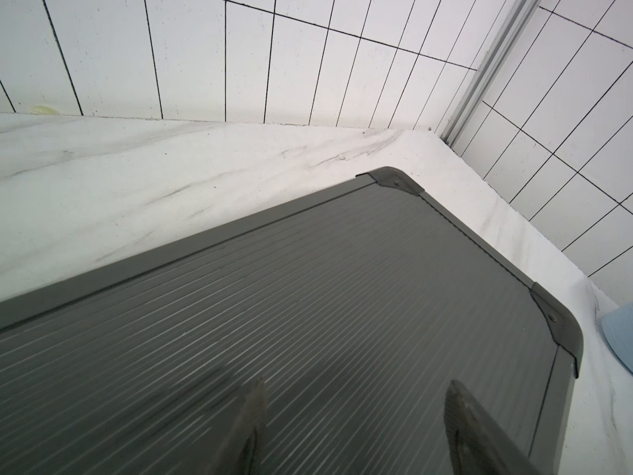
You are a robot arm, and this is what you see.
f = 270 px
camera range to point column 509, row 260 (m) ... 0.367
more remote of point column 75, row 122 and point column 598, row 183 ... point column 598, row 183
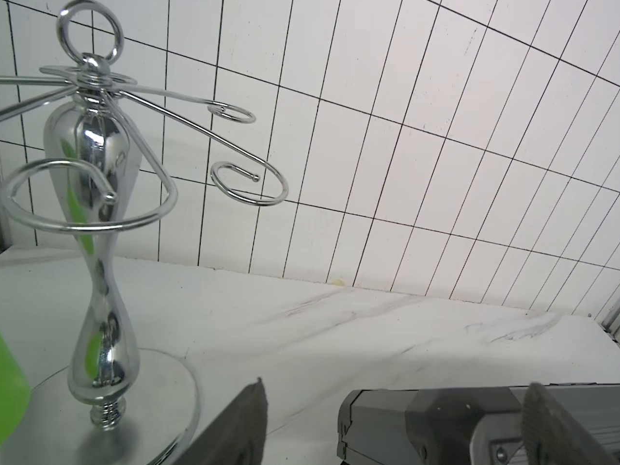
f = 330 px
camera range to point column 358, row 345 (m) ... 0.505
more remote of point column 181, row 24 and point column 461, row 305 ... point column 461, row 305
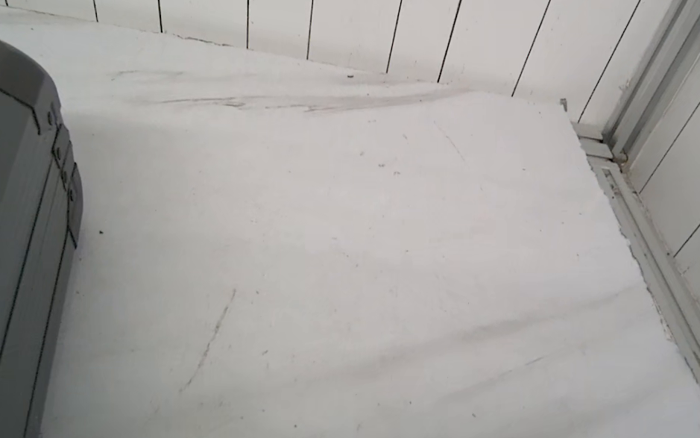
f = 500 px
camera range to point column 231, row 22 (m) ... 0.456
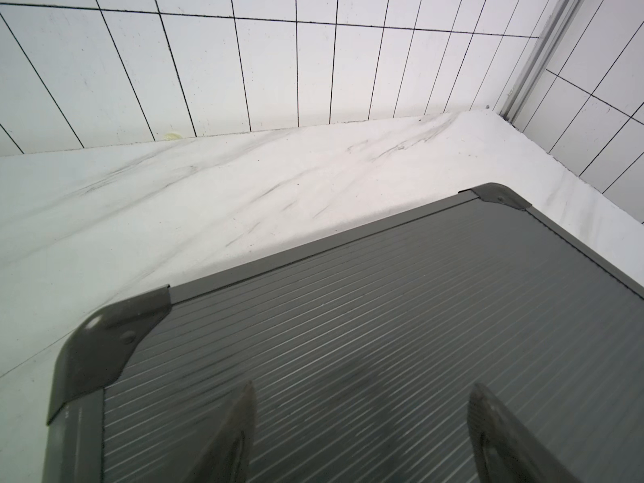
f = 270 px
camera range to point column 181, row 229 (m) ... 0.307
